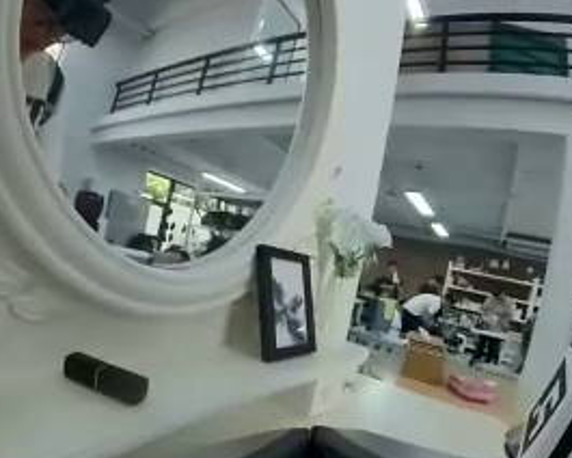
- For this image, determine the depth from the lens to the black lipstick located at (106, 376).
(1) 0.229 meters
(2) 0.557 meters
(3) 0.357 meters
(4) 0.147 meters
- 1
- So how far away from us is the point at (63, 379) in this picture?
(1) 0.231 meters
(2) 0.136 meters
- 1
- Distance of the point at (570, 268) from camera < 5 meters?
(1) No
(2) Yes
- 2
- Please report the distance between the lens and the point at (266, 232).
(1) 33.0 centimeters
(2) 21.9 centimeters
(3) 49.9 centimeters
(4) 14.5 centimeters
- 3
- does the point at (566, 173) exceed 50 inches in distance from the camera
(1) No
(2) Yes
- 2
